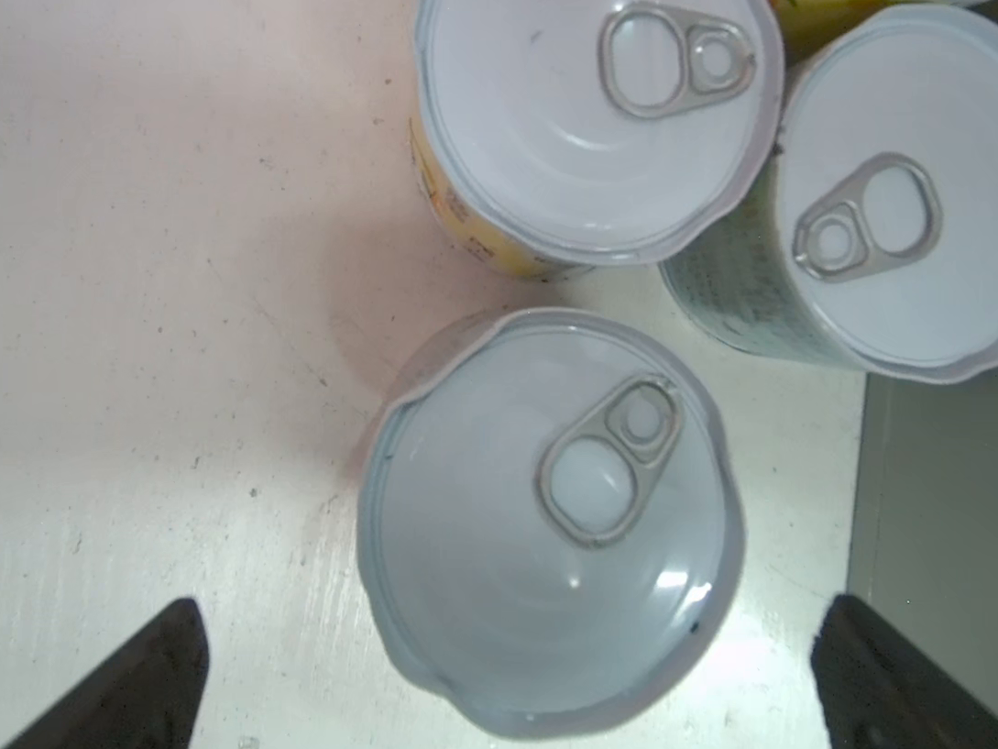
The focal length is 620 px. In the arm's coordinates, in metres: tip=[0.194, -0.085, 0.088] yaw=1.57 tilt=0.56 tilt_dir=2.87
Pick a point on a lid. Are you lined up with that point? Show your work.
Lid: at (596, 24)
Spot straight below the gripper: (487, 602)
Gap right in the image ≈ 0.022 m
Gap up in the image ≈ 0.101 m
Image right, in the arm's axes = (cos(yaw), sin(yaw)) = (cos(1.57), sin(1.57)) = (0.001, 1.000)
Image up, in the arm's axes = (-sin(yaw), cos(yaw)) = (-1.000, 0.001)
Move = gap right × image right + gap up × image up = 0.022 × (0.001, 1.000) + 0.101 × (-1.000, 0.001) = (-0.101, 0.022) m
New position = tip + move = (0.194, -0.085) + (-0.101, 0.022) = (0.093, -0.063) m
Length of the move = √((-0.101)² + 0.022²) = 0.103 m
Lined up (within 0.02 m)? 0.103 ≥ 0.02, so no
